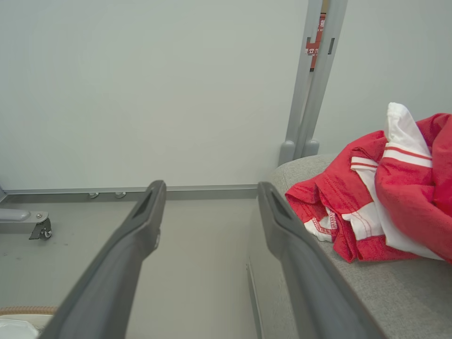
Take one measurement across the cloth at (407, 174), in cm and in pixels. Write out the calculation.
True span ≈ 14.3 cm
Edges: (391, 259), (418, 122)
Apparent span = √((418 - 391)² + (259 - 122)²) = 140 px
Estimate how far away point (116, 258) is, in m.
0.069
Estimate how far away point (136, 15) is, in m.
0.494
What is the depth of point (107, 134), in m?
0.657
